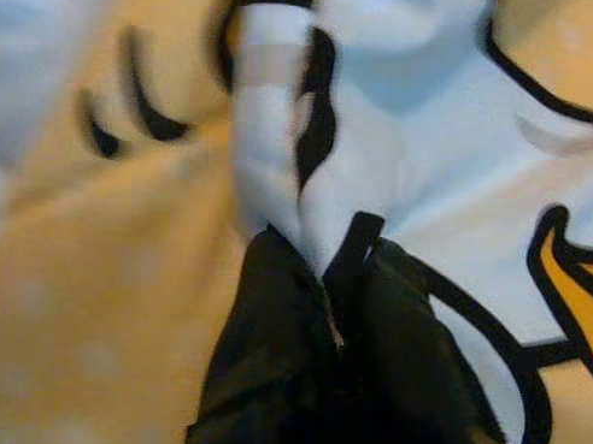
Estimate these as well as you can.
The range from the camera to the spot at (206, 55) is 10.7 centimeters.
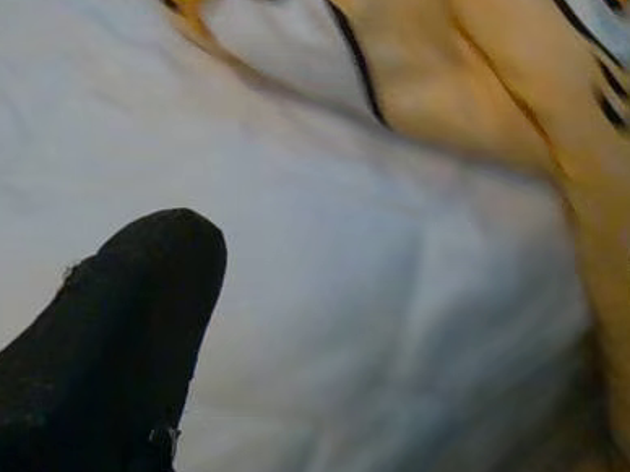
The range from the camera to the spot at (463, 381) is 37.1 centimeters.
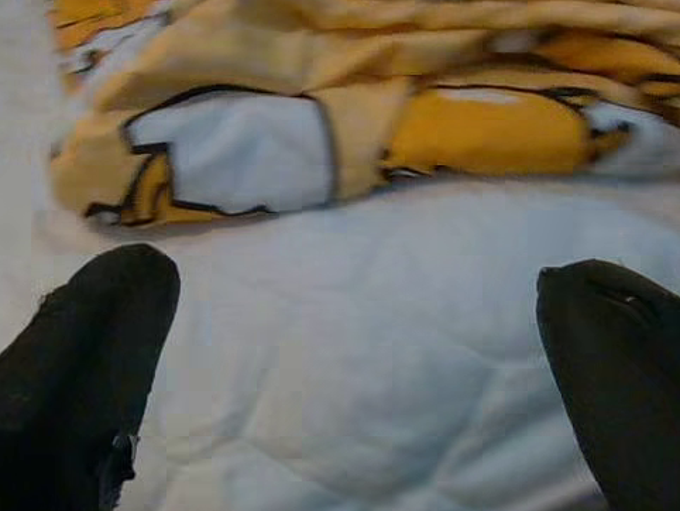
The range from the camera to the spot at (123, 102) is 35.8 centimeters.
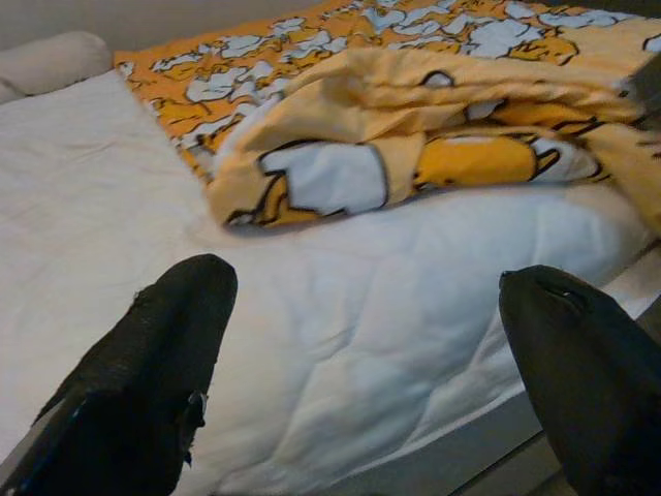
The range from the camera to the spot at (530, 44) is 74.9 centimeters.
